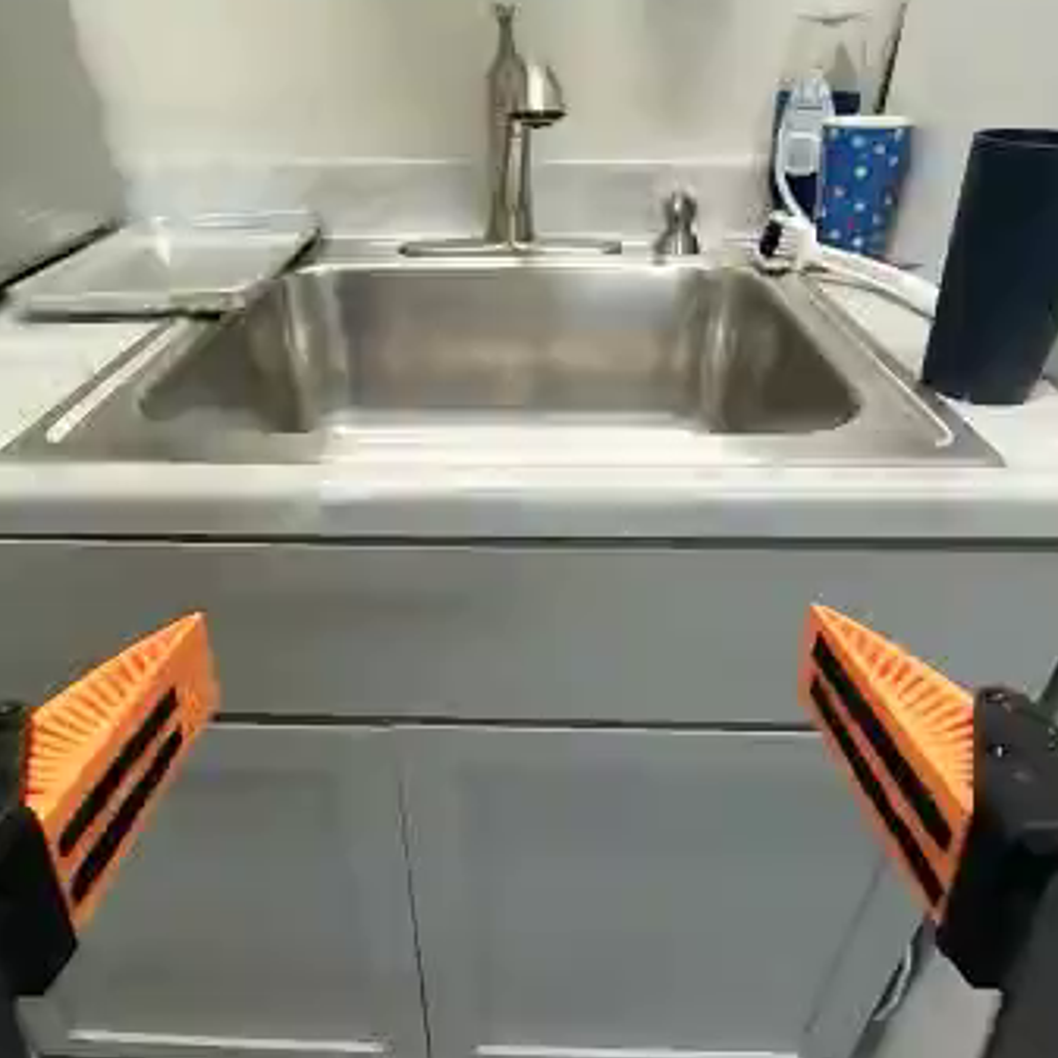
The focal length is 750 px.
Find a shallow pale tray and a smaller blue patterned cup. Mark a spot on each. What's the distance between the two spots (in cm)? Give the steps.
Shallow pale tray: at (164, 265), depth ≈ 79.2 cm
Smaller blue patterned cup: at (864, 180), depth ≈ 75.9 cm
Gap across the image ≈ 72.9 cm
Depth gap = 79.2 - 75.9 = 3.3 cm
Distance = √(gap across the image² + depth gap²) = √(72.9² + 3.3²) = 73.0 cm
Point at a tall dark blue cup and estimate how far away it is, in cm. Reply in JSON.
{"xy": [1031, 265], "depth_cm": 47.2}
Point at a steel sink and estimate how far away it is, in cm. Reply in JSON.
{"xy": [519, 353], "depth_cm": 87.8}
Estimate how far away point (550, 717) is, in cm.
53.4
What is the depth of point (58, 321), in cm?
69.1
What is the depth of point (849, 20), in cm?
79.3
